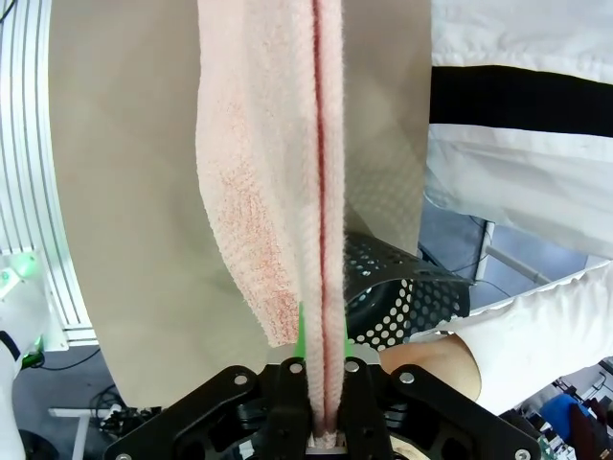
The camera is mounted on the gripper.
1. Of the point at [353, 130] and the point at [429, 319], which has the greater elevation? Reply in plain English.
The one that's higher is the point at [429, 319].
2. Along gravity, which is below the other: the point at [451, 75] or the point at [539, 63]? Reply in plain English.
Of the point at [451, 75] and the point at [539, 63], the point at [451, 75] is lower.
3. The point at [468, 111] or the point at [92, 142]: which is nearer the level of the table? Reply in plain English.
The one that's lower is the point at [92, 142].
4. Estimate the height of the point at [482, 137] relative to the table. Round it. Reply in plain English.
Relative to the table, the height of the point at [482, 137] is 0.12 m.
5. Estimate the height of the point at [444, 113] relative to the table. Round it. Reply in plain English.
Relative to the table, the height of the point at [444, 113] is 0.03 m.
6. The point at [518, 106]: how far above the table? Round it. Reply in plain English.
Relative to the table, the height of the point at [518, 106] is 0.18 m.
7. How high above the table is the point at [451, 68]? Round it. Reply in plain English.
Relative to the table, the height of the point at [451, 68] is 0.04 m.
